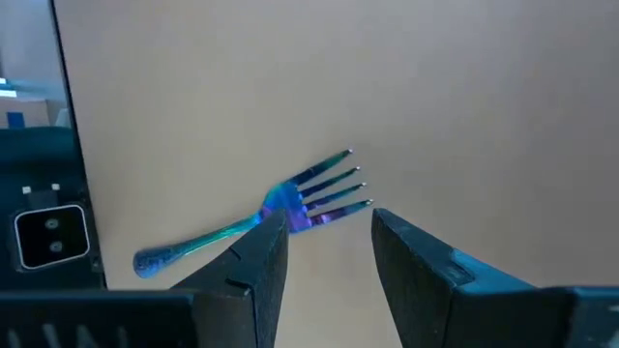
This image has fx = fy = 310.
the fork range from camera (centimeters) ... 16.7
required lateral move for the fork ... left
